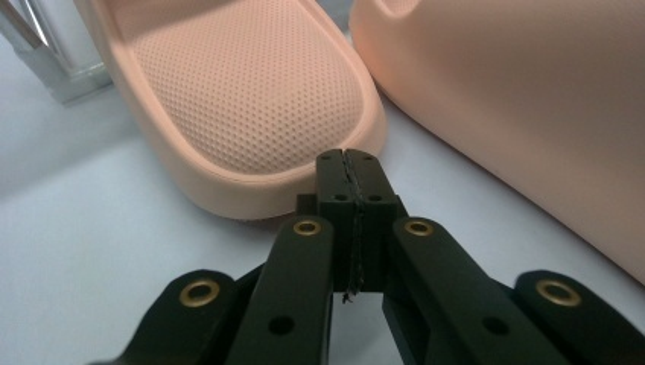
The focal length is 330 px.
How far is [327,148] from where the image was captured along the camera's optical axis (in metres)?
0.110

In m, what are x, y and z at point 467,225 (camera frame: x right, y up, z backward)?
(0.054, -0.016, -0.122)

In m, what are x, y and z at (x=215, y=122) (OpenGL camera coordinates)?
(-0.034, 0.019, -0.105)

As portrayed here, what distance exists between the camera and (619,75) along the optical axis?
82mm

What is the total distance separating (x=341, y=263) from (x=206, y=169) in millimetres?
48

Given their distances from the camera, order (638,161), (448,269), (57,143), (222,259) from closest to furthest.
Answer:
(448,269) → (638,161) → (222,259) → (57,143)

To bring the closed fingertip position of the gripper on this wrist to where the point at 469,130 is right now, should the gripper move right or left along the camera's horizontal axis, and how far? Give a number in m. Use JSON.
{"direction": "right", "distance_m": 0.045}

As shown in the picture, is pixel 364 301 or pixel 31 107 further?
pixel 31 107

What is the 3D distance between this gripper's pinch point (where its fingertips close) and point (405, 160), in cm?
3.8

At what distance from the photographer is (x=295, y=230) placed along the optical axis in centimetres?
7.3

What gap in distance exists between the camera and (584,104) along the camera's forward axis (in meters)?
0.090

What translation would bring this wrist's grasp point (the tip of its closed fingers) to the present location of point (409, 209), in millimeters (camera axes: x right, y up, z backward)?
(23, -8, -15)

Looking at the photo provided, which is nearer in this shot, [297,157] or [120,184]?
[297,157]

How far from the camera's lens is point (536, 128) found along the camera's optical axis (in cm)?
10.4

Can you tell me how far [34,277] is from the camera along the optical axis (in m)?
0.115

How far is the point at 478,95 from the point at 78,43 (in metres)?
0.206

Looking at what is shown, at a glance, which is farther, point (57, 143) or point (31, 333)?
point (57, 143)

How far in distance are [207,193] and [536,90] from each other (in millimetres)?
104

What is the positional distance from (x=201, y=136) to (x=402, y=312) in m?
0.077

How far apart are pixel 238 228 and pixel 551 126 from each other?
0.360 ft

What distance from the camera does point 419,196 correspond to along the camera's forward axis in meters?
0.129

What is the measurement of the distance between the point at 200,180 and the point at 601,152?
4.57 inches

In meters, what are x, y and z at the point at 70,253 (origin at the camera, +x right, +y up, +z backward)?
(-0.092, -0.026, -0.119)

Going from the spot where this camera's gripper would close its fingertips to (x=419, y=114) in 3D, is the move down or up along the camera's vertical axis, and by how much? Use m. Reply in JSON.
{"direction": "up", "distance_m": 0.031}

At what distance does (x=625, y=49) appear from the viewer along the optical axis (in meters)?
0.079

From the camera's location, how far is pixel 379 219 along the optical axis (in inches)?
3.14

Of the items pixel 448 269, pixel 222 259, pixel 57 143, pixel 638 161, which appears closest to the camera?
pixel 448 269
